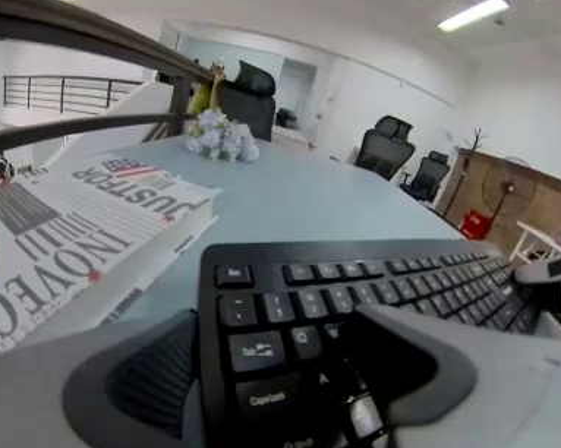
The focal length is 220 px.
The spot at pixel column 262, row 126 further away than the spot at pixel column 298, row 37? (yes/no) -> no
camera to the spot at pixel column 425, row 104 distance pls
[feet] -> 10.1 ft
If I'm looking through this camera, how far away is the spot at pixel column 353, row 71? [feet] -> 9.7 ft
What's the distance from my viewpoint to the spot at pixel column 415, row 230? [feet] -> 1.3 ft
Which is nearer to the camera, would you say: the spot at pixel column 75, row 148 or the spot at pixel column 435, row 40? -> the spot at pixel column 75, row 148
